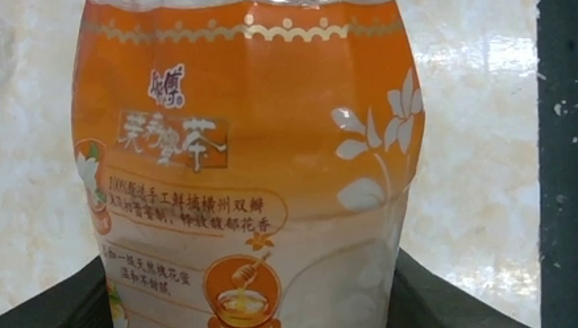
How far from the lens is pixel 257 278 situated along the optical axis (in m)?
0.084

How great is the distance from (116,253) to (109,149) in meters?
0.018

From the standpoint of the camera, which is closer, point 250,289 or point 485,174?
point 250,289

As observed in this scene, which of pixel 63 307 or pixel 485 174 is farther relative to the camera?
pixel 485 174

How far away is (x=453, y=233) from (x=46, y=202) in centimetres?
24.8

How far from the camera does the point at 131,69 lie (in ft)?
0.271

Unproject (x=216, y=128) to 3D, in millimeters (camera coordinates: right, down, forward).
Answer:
(-10, -5, 77)

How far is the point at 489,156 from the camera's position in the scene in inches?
12.91

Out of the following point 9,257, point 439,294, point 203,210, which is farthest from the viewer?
point 9,257

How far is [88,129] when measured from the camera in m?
0.090

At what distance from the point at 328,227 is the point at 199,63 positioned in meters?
0.030

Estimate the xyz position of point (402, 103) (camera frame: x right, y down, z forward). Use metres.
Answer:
(0.017, -0.009, 0.088)

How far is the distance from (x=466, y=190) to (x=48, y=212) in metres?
0.254

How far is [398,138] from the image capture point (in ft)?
0.289

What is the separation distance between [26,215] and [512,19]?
31.9 cm

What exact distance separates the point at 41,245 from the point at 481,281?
0.864 ft

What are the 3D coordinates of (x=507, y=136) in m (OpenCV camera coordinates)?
(0.122, -0.016, 0.328)

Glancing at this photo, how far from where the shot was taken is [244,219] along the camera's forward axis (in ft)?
0.265

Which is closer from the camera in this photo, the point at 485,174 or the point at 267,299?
the point at 267,299

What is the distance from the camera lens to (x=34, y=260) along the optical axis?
0.348m

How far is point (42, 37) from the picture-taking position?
367 millimetres

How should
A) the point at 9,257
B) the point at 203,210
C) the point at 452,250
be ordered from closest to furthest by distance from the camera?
the point at 203,210
the point at 452,250
the point at 9,257

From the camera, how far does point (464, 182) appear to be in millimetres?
327
